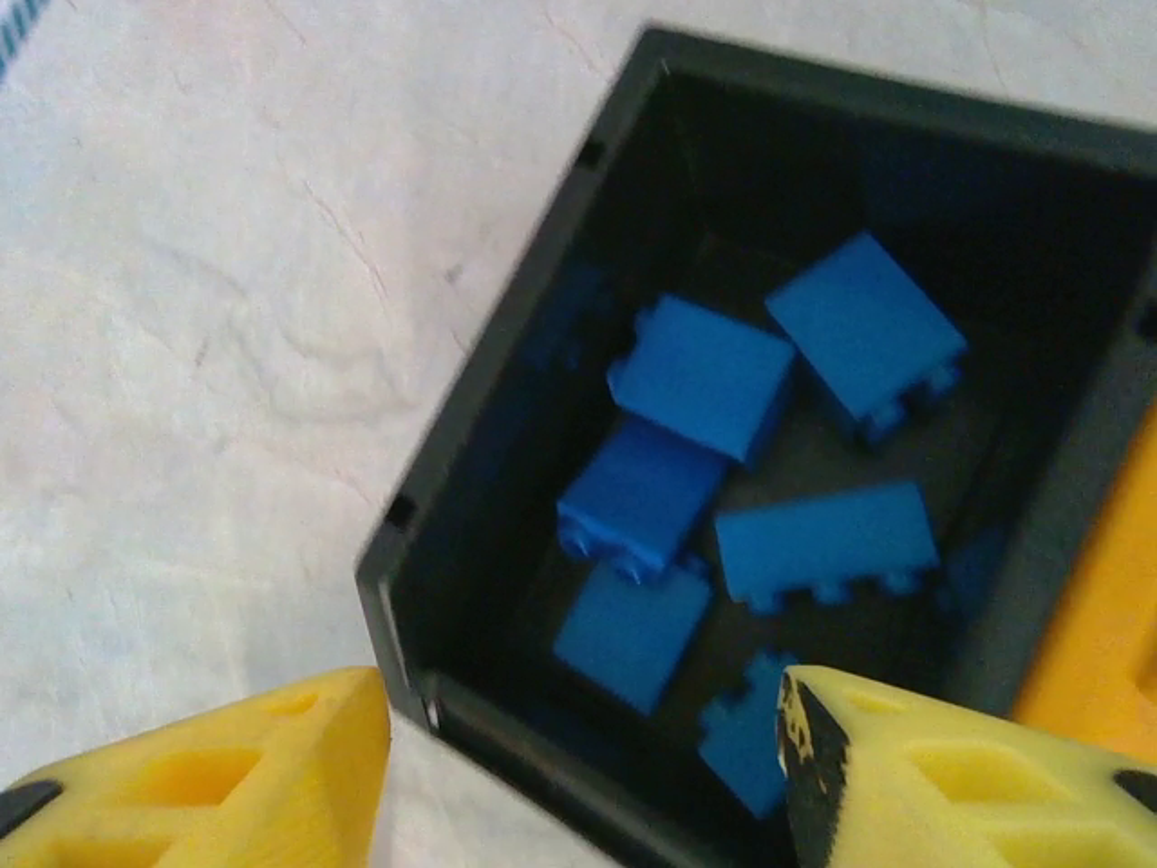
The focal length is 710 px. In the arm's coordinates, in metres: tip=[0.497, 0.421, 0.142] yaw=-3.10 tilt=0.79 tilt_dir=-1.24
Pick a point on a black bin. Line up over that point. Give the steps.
Black bin: at (485, 425)
Going straight down, the gripper lands at: (693, 673)
Offset right in the picture ≈ -0.033 m
Offset up in the picture ≈ 0.054 m
Picture right, in the arm's axes = (cos(yaw), sin(yaw)) = (cos(-3.10), sin(-3.10)) = (-0.999, -0.042)
Picture up, in the arm's axes = (-sin(yaw), cos(yaw)) = (0.042, -0.999)
Move = offset right * picture right + offset up * picture up = -0.033 * (-0.999, -0.042) + 0.054 * (0.042, -0.999) = (0.035, -0.053) m
Target = tip + move = (0.497, 0.421) + (0.035, -0.053) = (0.532, 0.368) m
Length of the move = sqrt(0.035^2 + (-0.053)^2) = 0.064 m
Lined up before moving (within 0.02 m)? 0.064 >= 0.02, so no
